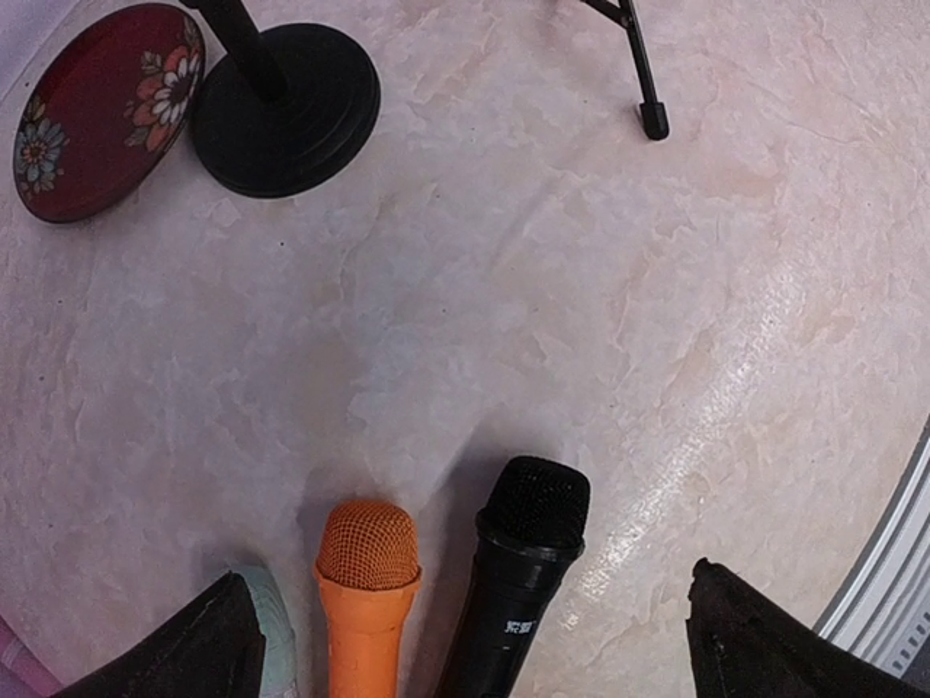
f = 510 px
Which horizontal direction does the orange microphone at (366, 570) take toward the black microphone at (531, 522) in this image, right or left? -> right
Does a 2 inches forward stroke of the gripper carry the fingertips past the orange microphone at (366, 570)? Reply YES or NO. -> NO
